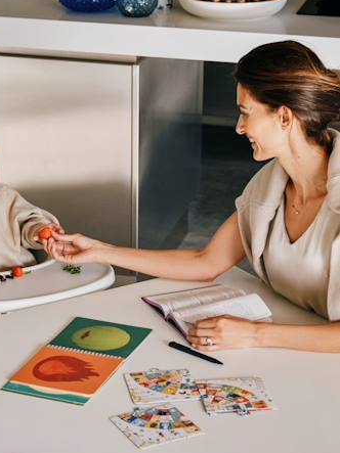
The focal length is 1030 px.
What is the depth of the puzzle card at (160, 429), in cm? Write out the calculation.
Edges: (109, 419), (201, 432)
True size across the view ≈ 15.5 cm
Apparent size = √((201 - 109)² + (432 - 419)²) = 93 px
Depth = focal length × true size / apparent size = 1030 × 15.5 / 93 = 171.7 cm
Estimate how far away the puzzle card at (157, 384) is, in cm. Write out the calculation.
Edges: (127, 388), (195, 382)
True size across the view ≈ 12.5 cm
Apparent size = √((195 - 127)² + (388 - 382)²) = 68 px
Depth = focal length × true size / apparent size = 1030 × 12.5 / 68 = 189.3 cm
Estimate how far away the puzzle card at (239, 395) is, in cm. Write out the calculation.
Edges: (199, 398), (267, 394)
True size across the view ≈ 12.1 cm
Apparent size = √((267 - 199)² + (398 - 394)²) = 68 px
Depth = focal length × true size / apparent size = 1030 × 12.1 / 68 = 183.3 cm
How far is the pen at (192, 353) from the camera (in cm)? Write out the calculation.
Edges: (168, 342), (223, 364)
True size across the view ≈ 11.3 cm
Apparent size = √((223 - 168)² + (364 - 342)²) = 59 px
Depth = focal length × true size / apparent size = 1030 × 11.3 / 59 = 197.3 cm
